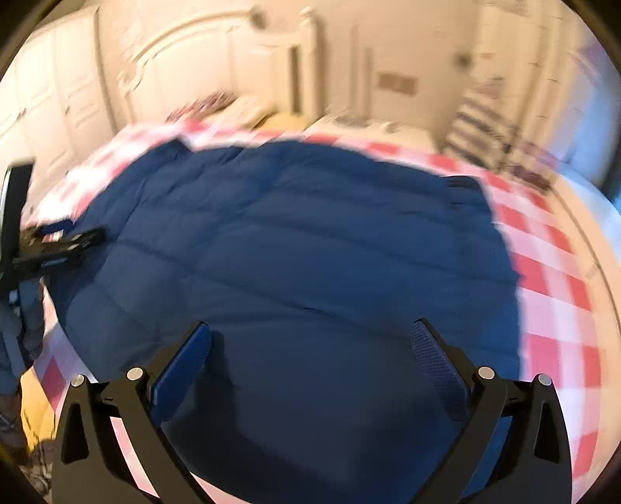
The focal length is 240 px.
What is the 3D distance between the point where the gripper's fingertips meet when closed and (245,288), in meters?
0.044

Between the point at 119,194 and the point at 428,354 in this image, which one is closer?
the point at 428,354

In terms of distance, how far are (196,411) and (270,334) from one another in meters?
0.057

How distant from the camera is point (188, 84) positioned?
3.258ft

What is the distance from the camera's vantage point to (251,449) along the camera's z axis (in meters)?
0.080

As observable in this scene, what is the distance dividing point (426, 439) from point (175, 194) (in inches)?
10.76

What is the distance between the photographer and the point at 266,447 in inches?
3.18

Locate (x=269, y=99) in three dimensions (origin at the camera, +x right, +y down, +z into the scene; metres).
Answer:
(-0.217, -0.789, 0.997)

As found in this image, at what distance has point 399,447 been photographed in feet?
0.259

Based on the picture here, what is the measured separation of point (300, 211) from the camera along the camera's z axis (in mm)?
173

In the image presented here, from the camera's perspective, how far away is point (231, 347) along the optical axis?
111 mm

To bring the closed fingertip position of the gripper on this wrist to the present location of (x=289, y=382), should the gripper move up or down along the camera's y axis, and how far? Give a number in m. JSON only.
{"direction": "down", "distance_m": 0.022}

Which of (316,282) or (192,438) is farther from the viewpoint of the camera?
(316,282)

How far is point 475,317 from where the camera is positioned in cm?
12.4

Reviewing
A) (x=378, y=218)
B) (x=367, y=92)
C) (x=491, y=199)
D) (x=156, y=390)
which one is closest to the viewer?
(x=156, y=390)

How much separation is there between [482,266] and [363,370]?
122mm

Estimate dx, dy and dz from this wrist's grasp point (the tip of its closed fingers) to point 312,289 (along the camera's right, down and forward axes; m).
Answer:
(-0.001, -0.018, 0.003)

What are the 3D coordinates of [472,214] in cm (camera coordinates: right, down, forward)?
(14.7, -3.9, 18.2)

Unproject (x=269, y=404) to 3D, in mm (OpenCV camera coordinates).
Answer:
(-20, 68, 94)

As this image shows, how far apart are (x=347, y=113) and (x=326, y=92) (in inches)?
5.80

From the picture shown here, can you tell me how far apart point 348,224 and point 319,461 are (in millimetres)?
145

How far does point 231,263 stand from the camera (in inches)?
5.63

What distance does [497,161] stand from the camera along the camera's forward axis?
19.24 inches

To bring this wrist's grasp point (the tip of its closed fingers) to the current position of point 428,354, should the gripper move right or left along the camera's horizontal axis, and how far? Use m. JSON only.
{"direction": "right", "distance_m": 0.048}

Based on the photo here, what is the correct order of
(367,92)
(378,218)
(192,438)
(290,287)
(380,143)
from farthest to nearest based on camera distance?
(367,92), (380,143), (378,218), (290,287), (192,438)

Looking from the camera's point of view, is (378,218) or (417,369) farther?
(378,218)

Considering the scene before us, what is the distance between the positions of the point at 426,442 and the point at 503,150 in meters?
0.716
